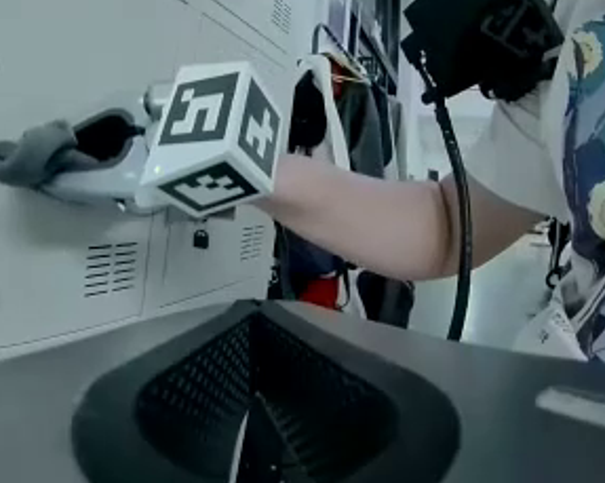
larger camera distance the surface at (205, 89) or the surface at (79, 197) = the surface at (79, 197)
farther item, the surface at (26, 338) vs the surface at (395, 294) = the surface at (395, 294)
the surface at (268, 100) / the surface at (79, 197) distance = 179 millimeters
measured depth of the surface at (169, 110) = 190 millimeters
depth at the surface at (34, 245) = 253 millimeters
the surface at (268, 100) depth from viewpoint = 210 millimeters
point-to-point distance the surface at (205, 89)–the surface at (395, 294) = 1544 millimeters
